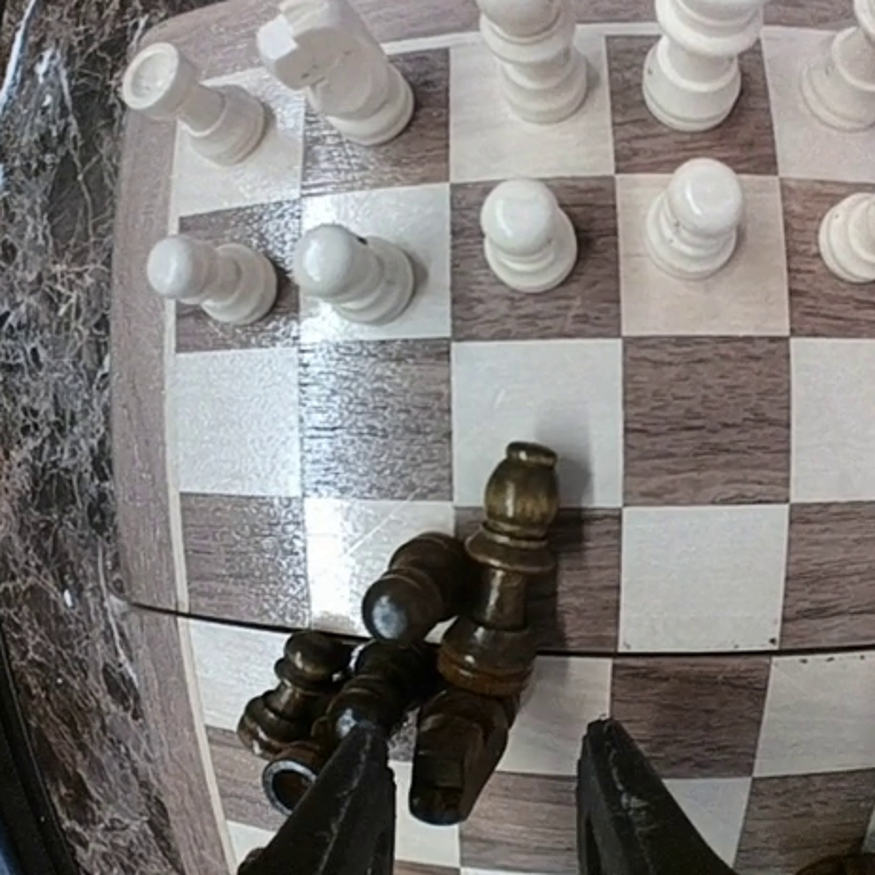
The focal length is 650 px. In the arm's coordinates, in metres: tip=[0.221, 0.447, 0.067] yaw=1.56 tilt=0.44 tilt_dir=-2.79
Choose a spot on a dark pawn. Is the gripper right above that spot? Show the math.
Dark pawn: pixel (422, 590)
Spot straight below the gripper: (485, 752)
Gap right in the picture ≈ -0.010 m
Gap up in the picture ≈ 0.026 m
Picture right, in the arm's axes = (cos(yaw), sin(yaw)) = (cos(1.56), sin(1.56)) = (0.011, 1.000)
Picture up, in the arm's axes = (-sin(yaw), cos(yaw)) = (-1.000, 0.011)
Move = gap right * picture right + gap up * picture up = -0.010 * (0.011, 1.000) + 0.026 * (-1.000, 0.011) = (-0.026, -0.010) m
Goal = tip + move = (0.221, 0.447) + (-0.026, -0.010) = (0.195, 0.437) m
Distance to move = sqrt((-0.026)^2 + (-0.010)^2) = 0.028 m
Lined up (within 0.02 m)? 0.028 >= 0.02, so no
